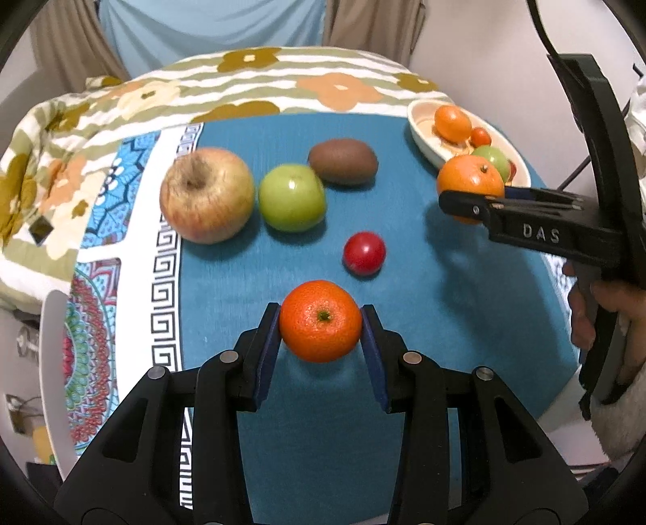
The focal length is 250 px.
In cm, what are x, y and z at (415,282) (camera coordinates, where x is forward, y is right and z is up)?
(19.1, 7.6, -2.8)

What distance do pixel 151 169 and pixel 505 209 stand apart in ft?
1.04

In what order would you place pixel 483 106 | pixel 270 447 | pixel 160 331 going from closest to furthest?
pixel 270 447
pixel 160 331
pixel 483 106

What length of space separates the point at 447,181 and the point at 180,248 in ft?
0.72

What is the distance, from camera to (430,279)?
19.3cm

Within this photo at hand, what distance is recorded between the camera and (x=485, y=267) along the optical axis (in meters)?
0.20

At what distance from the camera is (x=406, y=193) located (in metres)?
0.24

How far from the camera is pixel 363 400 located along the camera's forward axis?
0.464ft

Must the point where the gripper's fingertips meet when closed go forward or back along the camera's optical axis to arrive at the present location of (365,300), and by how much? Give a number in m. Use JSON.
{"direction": "forward", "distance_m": 0.049}

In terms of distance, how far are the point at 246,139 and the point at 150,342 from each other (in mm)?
232

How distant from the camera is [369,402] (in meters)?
0.14

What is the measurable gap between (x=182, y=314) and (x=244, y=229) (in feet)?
0.28

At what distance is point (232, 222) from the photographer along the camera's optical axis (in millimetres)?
159

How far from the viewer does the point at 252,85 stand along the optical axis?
0.68 meters

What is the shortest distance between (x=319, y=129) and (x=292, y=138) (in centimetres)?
3.9

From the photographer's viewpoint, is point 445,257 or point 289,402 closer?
point 289,402

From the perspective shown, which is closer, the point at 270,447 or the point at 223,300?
the point at 270,447

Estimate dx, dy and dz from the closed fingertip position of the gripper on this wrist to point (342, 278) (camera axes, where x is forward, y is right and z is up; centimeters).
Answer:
(5.6, 1.6, 1.2)

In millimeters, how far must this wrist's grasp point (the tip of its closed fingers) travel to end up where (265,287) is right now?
61

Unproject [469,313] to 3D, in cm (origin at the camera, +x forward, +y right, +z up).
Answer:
(18.0, 12.6, -5.6)

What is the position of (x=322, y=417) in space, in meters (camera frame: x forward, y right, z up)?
(0.134, 0.001, -0.110)

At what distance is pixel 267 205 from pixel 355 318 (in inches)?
4.05

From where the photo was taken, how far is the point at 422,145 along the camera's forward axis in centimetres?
24.9

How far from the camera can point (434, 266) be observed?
200mm

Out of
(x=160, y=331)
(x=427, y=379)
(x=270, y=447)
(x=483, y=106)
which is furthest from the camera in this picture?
(x=483, y=106)

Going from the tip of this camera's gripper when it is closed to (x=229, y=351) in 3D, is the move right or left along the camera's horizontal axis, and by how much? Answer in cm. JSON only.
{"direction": "left", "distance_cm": 3.2}

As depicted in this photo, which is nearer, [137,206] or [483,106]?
[137,206]
